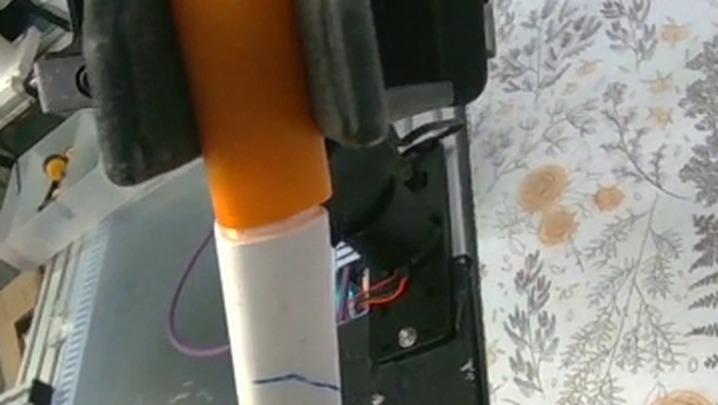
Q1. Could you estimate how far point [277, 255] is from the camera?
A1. It's about 94 millimetres away.

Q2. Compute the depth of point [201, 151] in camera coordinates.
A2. Looks like 85 millimetres.

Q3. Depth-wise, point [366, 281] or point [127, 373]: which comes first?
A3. The closer one is point [366, 281].

